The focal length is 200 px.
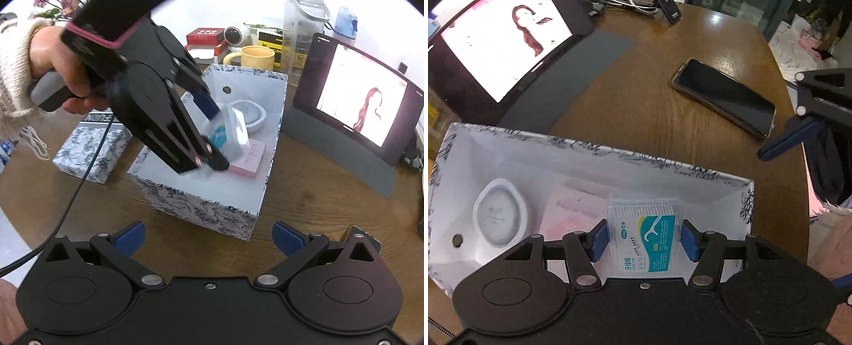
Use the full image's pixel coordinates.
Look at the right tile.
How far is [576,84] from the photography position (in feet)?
0.838

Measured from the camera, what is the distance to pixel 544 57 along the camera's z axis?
0.249 meters

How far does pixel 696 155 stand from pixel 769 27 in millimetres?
1489

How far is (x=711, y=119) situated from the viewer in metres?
0.248

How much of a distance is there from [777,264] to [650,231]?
95mm

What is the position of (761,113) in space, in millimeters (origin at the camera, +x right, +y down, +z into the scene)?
(169, -89, 242)

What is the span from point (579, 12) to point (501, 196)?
12.90 inches

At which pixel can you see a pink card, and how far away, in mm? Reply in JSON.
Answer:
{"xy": [571, 215], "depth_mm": 181}

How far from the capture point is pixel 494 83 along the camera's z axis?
20.1 centimetres

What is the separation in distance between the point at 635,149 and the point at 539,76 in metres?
0.208

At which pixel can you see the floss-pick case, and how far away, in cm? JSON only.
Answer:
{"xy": [644, 234], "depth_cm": 14.0}

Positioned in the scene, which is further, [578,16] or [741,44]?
[741,44]

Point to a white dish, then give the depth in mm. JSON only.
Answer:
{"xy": [498, 215], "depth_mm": 164}

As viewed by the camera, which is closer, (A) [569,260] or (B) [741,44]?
(A) [569,260]

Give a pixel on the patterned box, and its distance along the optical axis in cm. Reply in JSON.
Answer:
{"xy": [666, 162], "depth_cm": 11.7}

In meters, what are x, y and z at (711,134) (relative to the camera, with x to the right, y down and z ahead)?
(0.084, -0.052, 0.241)

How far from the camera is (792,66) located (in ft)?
4.258

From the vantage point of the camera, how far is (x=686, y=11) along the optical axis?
353 mm

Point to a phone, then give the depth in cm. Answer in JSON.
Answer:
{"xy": [725, 97], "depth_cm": 24.7}

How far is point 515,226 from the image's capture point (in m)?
0.166

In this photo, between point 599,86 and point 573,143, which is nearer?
point 573,143

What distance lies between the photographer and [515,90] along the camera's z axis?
0.768 ft
